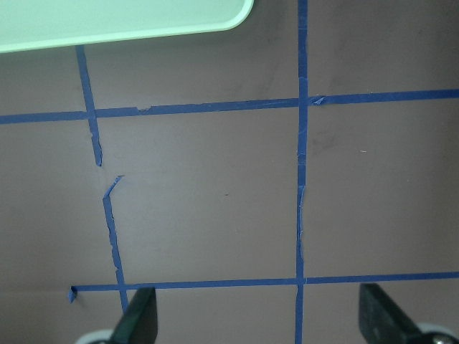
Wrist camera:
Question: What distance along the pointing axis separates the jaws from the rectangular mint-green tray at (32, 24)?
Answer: 21.2 cm.

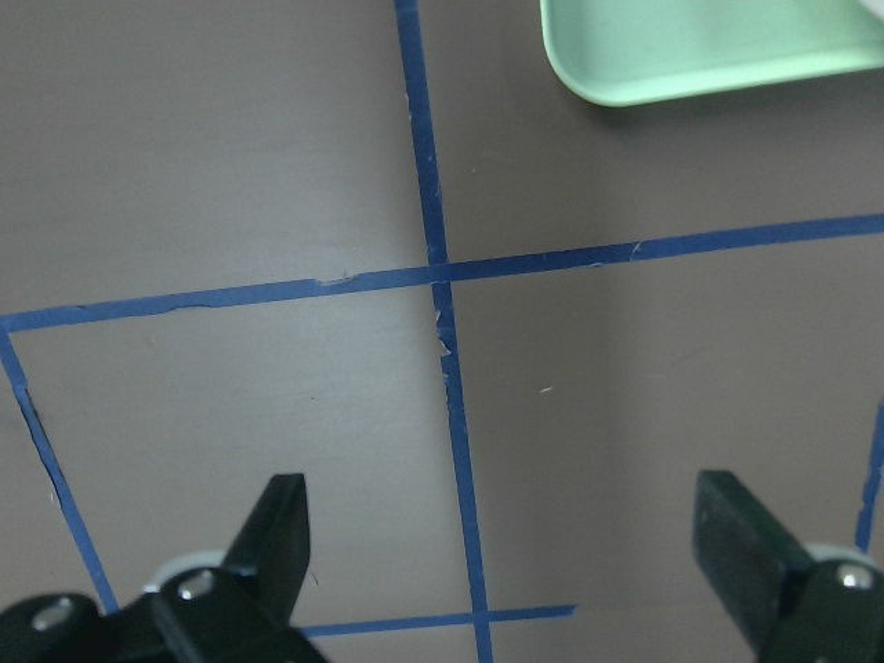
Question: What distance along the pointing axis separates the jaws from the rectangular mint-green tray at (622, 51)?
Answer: 16.1 cm.

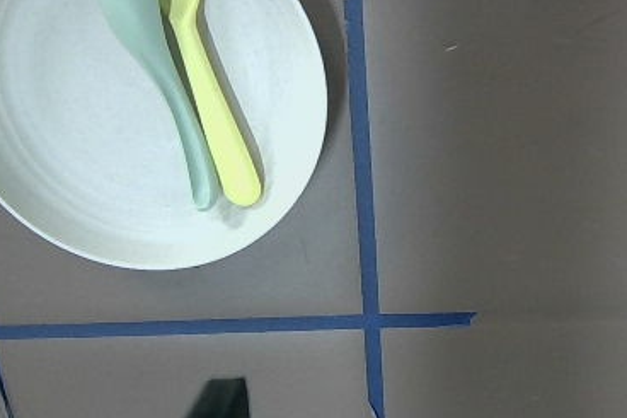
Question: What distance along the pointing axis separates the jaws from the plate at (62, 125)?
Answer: 28.8 cm.

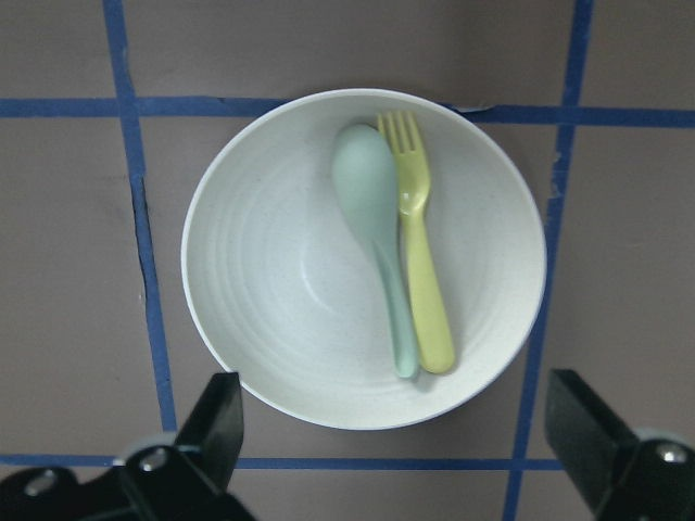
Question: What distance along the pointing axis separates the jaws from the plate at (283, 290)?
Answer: 14.7 cm.

